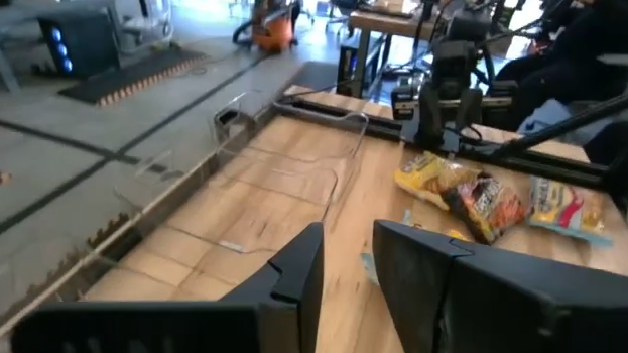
how far away is the spot at pixel (411, 303) from the camera in this shot ~7cm.
please estimate depth for the spot at pixel (157, 113) ~278cm.
From the camera's viewpoint, is the spot at pixel (226, 37) closer in than the spot at pixel (190, 248)? Yes or no? No.
depth of the spot at pixel (153, 88) ~323cm.
